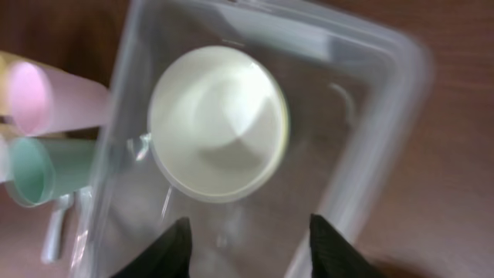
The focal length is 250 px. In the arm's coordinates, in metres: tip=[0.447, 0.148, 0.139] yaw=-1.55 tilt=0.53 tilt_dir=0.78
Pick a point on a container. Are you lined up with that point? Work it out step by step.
Container: pixel (347, 66)
Spot straight below the gripper: (305, 167)
Gap right in the picture ~ 0.034 m
Gap up in the picture ~ 0.090 m
Picture right, in the arm's axes = (cos(yaw), sin(yaw)) = (cos(-1.55), sin(-1.55)) = (0.021, -1.000)
Picture up, in the arm's axes = (-sin(yaw), cos(yaw)) = (1.000, 0.021)
Move = gap right * picture right + gap up * picture up = 0.034 * (0.021, -1.000) + 0.090 * (1.000, 0.021) = (0.091, -0.032) m
Target = tip + move = (0.447, 0.148) + (0.091, -0.032) = (0.538, 0.116) m
Length of the move = sqrt(0.091**2 + (-0.032)**2) = 0.096 m
Lined up (within 0.02 m)? 0.096 >= 0.02, so no
